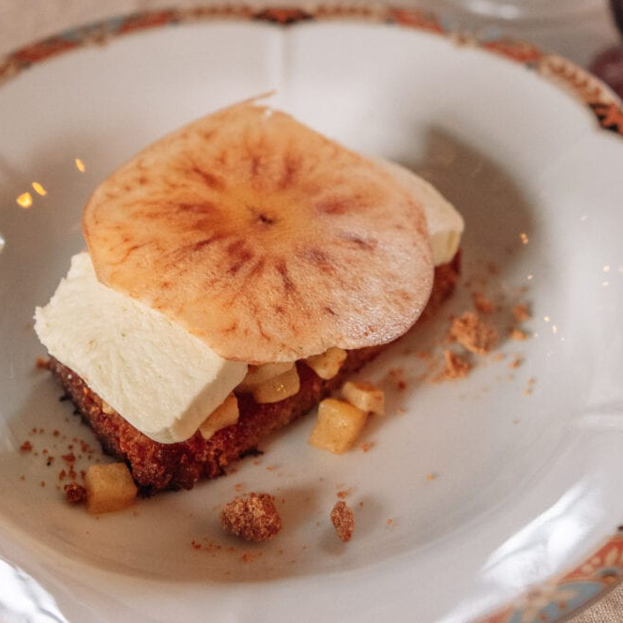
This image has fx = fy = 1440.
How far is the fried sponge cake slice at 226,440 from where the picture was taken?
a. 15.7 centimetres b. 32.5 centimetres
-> b
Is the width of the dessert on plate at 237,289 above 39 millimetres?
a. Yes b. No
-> a
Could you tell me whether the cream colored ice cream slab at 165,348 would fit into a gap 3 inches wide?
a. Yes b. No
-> a
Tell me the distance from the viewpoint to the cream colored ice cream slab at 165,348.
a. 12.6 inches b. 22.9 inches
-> a
